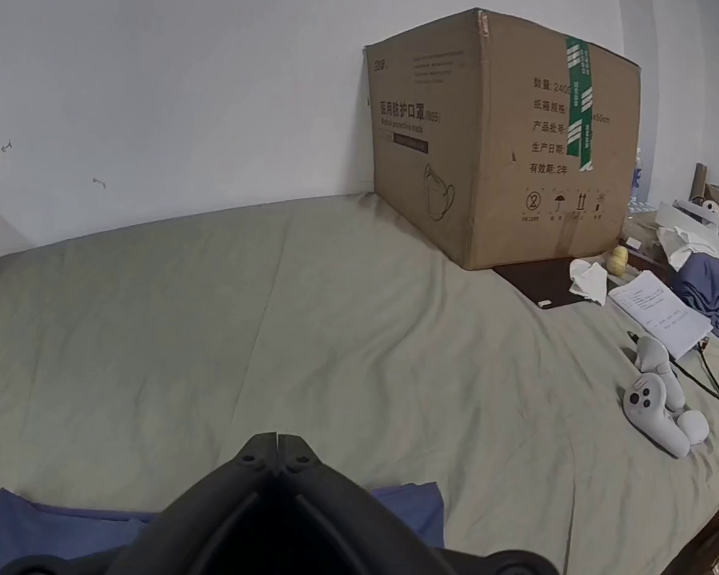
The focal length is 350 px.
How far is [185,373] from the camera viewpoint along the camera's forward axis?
1.365ft

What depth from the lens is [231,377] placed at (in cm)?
41.8

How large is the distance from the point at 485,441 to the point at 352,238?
1.866 feet

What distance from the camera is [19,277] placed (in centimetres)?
65.1

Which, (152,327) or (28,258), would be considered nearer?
(152,327)

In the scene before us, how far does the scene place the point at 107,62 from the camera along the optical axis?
2.351 feet

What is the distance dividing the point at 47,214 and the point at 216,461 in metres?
1.15

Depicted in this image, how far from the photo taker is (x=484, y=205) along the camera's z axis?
0.64 meters

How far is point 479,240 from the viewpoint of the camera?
0.68 m

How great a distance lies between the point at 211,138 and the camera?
0.96 m

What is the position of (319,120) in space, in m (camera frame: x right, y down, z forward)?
(-0.106, -0.537, 1.041)

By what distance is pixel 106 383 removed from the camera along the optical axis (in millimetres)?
379

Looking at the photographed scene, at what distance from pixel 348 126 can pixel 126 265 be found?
2.633ft

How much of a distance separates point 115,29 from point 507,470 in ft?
4.39

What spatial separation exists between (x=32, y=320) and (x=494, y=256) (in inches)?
37.97

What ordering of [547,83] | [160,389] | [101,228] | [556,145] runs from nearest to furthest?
[160,389] < [547,83] < [556,145] < [101,228]

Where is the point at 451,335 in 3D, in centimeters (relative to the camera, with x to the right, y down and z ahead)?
(13.9, 6.9, 51.3)

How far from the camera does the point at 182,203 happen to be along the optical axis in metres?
1.02

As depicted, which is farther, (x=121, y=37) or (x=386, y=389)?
(x=121, y=37)

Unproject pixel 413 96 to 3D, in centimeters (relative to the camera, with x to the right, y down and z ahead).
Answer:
(15.1, -45.3, 76.7)

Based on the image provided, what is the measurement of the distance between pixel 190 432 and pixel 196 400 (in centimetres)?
4.8

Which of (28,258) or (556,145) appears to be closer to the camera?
(556,145)

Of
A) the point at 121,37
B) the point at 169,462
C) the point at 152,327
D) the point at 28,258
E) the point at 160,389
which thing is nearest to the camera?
the point at 169,462
